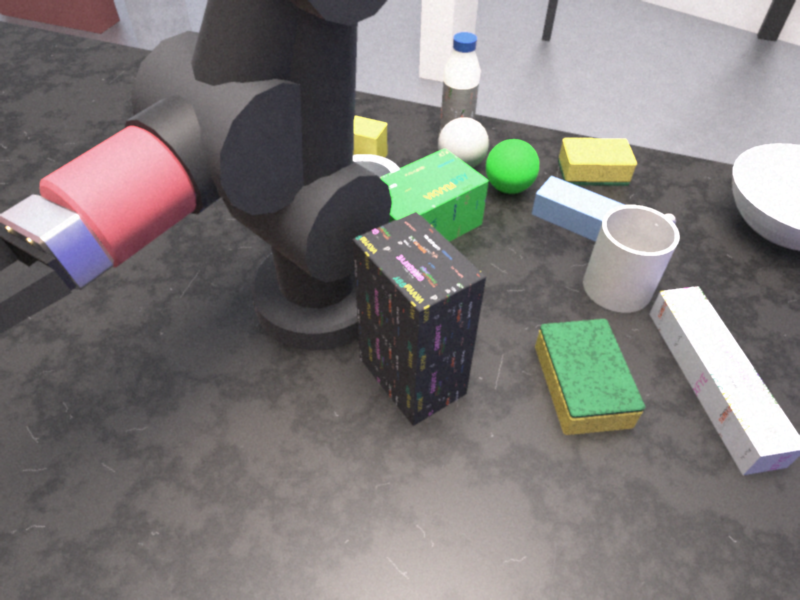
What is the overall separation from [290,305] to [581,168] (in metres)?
0.421

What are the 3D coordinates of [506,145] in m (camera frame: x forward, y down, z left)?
(0.763, -0.191, -0.132)

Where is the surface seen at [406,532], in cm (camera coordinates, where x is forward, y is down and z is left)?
(50.9, 19.1, -0.5)

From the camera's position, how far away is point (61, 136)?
34.51 inches

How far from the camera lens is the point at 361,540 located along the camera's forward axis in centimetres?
50.4

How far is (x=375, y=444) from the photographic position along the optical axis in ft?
1.842

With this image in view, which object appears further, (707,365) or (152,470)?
(707,365)

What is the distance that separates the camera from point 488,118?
92.0 centimetres

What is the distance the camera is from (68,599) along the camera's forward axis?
472 millimetres

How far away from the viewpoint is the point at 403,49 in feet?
9.910

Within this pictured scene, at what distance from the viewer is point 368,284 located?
0.514 m

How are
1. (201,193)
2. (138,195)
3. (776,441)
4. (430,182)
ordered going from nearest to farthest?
(138,195)
(201,193)
(776,441)
(430,182)

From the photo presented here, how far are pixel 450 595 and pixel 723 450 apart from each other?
284 millimetres

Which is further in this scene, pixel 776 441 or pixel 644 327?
pixel 644 327

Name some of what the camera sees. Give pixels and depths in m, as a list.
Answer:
- bottle (460,80): 0.802 m
- box (416,314): 0.457 m

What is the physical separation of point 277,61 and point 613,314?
1.427 feet

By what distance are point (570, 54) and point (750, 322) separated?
2.681 meters

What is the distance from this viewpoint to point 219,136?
16.91 inches
